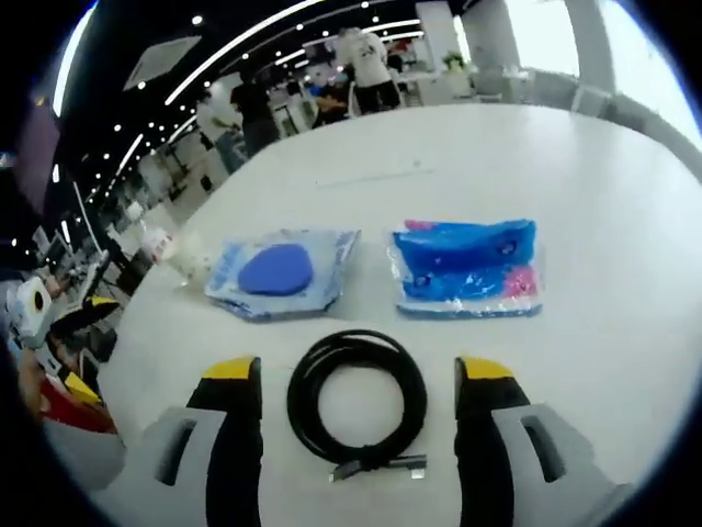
More than 30 centimeters between the camera and the spot at (x=403, y=413)? True or false?

False.

how much deeper in the frame is the spot at (x=466, y=227) than the spot at (x=375, y=448)
Give it in cm. Round it.

8 centimeters.

Does the camera see the spot at (x=395, y=103) from a shorter distance than the spot at (x=434, y=277)? True or false?

False.

Estimate, in the real 3D scene, the distance from the spot at (x=434, y=277) to the spot at (x=269, y=75). Give it in cm. Round it.

370 centimeters.

Depth reading at the spot at (x=269, y=75) in cm? Round it.

240 centimeters.

depth of the spot at (x=360, y=345)
Give it in cm. Round it.

17 centimeters.

